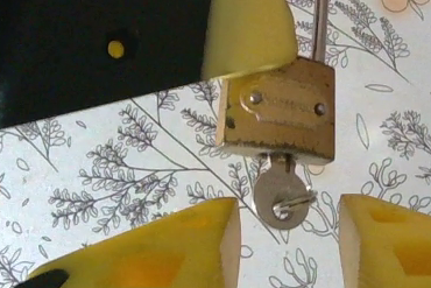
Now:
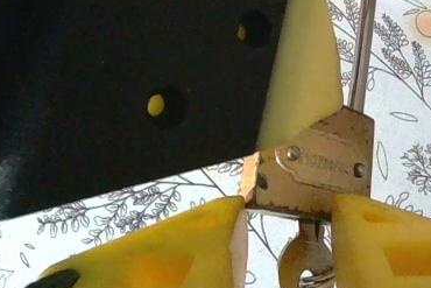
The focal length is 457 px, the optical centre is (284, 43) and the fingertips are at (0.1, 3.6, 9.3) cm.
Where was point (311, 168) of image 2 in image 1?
[273, 109]
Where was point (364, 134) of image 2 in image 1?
[323, 79]
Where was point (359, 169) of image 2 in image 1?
[319, 108]
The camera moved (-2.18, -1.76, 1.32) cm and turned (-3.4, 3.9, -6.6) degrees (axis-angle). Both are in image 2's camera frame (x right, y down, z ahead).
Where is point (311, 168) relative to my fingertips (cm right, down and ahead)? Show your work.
Same point in image 1: (273, 109)
Lens distortion: small
Without the rotation = (273, 109) rotated by (3.4, -3.9, 6.6) degrees = (236, 78)
Parallax in y = 78 - 168 = -90 px
Pixels from centre = 78 - 43 = 35 px
Depth = (focal length · move down - pixels from centre · move ahead) / parallax = (457 · (-1.76) - 35 · 1.32) / (-90) = (-804.32 - 46.2) / (-90) = -850.52 / (-90) = 9.5 cm
Right of the camera = (x - centre x) · depth / focal length = (311 - 284) · 9.5 / 457 = 0.6 cm
Down from the camera = (y - centre y) · depth / focal length = (168 - 43) · 9.5 / 457 = 2.6 cm
Offset = (right, down, depth) - fingertips = (0.6, 2.6, 9.5) - (0.1, 3.6, 9.3) = (0.5, -1.0, 0.2) cm
Between the fingers? maybe
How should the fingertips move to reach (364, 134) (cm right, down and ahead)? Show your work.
Same point in image 1: (323, 79)
Lens distortion: small
Without the rotation = (323, 79) rotated by (3.4, -3.9, 6.6) degrees = (289, 54)
Parallax in y = 54 - 134 = -80 px
Pixels from centre = 54 - 43 = 11 px
Depth = (focal length · move down - pixels from centre · move ahead) / parallax = (457 · (-1.76) - 11 · 1.32) / (-80) = (-804.32 - 14.52) / (-80) = -818.84 / (-80) = 10.2 cm
Right of the camera = (x - centre x) · depth / focal length = (364 - 284) · 10.2 / 457 = 1.8 cm
Down from the camera = (y - centre y) · depth / focal length = (134 - 43) · 10.2 / 457 = 2.0 cm
Offset = (right, down, depth) - fingertips = (1.8, 2.0, 10.2) - (0.1, 3.6, 9.3) = (1.7, -1.6, 0.9) cm
Between the fingers? maybe
